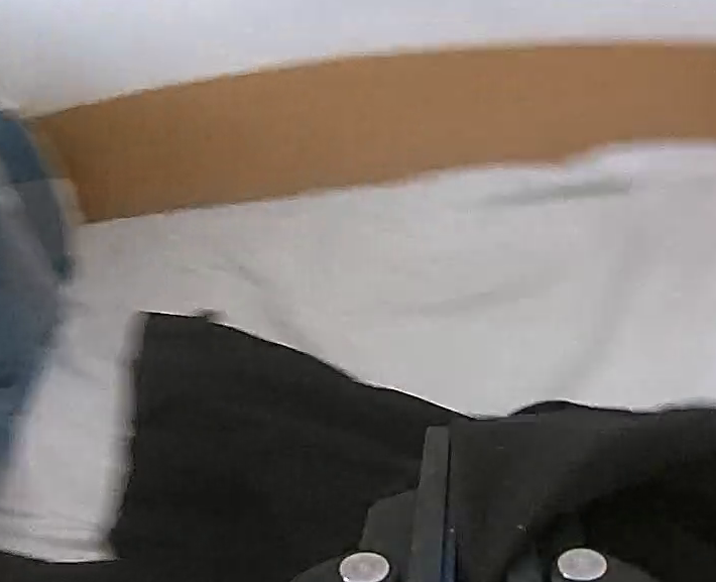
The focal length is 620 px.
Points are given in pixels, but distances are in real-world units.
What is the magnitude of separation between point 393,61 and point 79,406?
672 millimetres

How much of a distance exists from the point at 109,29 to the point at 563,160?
0.80 metres

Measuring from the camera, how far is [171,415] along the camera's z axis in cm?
49.0

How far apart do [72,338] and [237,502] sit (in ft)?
1.40

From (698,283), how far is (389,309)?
0.34m

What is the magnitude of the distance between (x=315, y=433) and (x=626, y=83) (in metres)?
0.79

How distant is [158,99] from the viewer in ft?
3.17

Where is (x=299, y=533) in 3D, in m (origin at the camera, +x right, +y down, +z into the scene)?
(-0.040, 0.149, 0.362)

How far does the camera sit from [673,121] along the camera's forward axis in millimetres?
916

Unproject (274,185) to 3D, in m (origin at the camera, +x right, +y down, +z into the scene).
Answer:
(-0.140, -0.174, 1.013)

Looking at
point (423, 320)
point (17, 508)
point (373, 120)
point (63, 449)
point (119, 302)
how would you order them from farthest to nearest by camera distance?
point (373, 120) > point (119, 302) > point (423, 320) > point (63, 449) > point (17, 508)

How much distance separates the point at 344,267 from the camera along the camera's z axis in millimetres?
771

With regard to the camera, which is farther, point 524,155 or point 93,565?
point 524,155

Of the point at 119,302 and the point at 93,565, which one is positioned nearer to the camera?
the point at 93,565

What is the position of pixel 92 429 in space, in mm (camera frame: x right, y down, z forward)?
(-257, 131, 544)

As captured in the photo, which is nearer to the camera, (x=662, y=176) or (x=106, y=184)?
(x=662, y=176)

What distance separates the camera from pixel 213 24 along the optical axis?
922 millimetres

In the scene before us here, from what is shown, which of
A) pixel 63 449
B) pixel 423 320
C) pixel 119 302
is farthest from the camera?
pixel 119 302

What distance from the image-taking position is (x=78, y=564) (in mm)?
361

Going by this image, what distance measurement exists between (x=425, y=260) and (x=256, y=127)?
1.335 feet

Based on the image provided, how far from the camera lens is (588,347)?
0.54 metres

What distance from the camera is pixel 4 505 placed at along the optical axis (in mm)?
459

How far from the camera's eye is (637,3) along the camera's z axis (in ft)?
2.79
